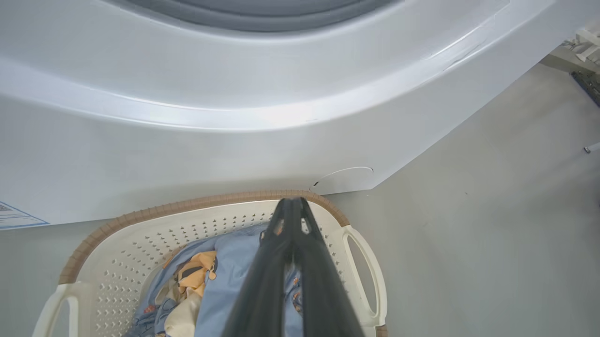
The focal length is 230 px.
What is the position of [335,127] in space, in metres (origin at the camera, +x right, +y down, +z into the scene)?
(0.038, -0.038, 0.235)

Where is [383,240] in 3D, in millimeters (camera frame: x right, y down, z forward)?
(162, 146, 439)

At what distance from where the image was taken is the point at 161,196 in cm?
26.8

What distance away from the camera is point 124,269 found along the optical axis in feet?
0.80

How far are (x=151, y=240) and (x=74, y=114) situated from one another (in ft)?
0.54

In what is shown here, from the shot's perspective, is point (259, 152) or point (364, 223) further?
point (364, 223)

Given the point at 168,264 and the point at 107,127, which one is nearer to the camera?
the point at 107,127

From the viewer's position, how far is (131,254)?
0.802 ft

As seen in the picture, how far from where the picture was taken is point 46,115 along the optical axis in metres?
0.14

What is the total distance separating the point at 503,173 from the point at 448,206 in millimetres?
313

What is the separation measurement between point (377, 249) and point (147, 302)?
1.189ft

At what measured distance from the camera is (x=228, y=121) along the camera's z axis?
0.20 m

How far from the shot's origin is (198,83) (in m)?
0.16

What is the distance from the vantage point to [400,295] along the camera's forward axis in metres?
0.40

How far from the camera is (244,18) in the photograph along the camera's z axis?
0.440 ft

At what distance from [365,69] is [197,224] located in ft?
0.81

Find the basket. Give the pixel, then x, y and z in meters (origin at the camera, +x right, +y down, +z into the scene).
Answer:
(211,200), at (-0.096, 0.039, 0.254)

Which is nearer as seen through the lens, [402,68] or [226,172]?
[402,68]
